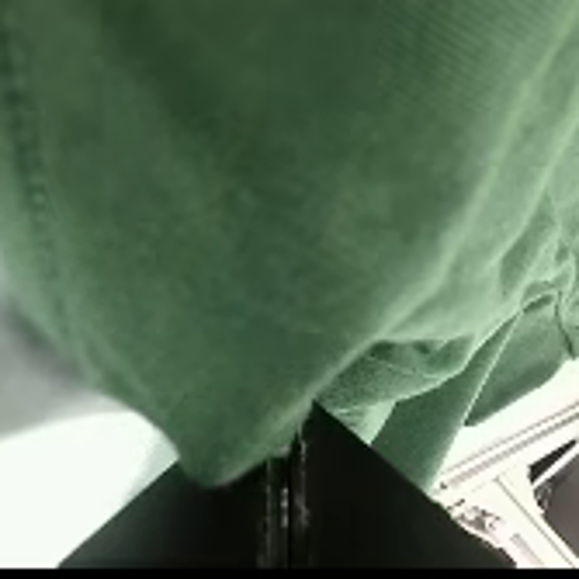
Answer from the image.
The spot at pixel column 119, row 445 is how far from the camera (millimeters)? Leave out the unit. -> 143
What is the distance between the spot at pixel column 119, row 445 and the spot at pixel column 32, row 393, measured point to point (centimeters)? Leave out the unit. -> 3
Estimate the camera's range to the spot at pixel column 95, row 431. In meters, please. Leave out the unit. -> 0.13
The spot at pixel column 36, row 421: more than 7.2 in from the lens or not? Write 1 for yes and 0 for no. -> 0
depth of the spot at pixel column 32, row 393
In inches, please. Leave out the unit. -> 5
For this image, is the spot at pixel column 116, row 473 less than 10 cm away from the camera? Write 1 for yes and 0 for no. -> 0
